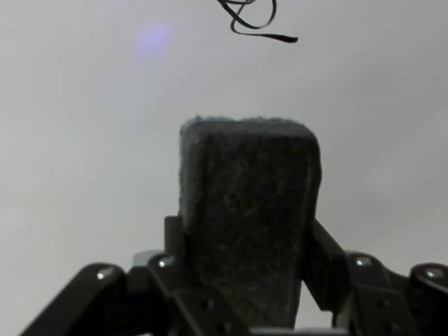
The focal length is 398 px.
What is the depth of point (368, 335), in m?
0.085
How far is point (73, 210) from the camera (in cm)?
31.8
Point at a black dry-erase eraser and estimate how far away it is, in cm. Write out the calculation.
Position in the image: (250, 190)
Opposite edges: (180, 220), (311, 224)
Size in the image = √((311 − 180)² + (224 − 220)²) = 131 px
True size ≈ 4.8 cm
Distance from the camera = focal length × true size ÷ size in the image = 398 × 4.8 ÷ 131 = 14.6 cm
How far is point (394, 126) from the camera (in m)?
0.335
